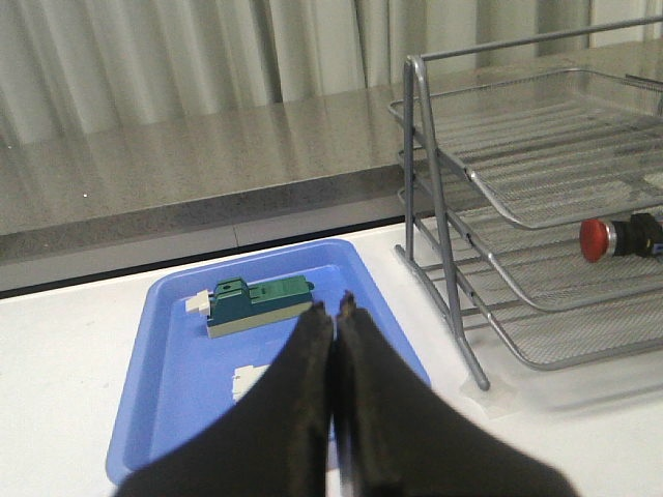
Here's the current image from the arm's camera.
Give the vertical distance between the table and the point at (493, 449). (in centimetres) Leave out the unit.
28.2
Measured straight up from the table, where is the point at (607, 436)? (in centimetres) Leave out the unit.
0.0
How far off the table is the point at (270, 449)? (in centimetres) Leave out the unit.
28.6
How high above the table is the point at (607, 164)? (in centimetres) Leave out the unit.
15.9
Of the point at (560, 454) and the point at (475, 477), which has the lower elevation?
point at (560, 454)
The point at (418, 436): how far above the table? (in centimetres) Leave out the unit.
28.3
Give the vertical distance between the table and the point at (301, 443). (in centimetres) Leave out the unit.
28.4
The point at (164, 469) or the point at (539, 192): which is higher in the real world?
point at (164, 469)
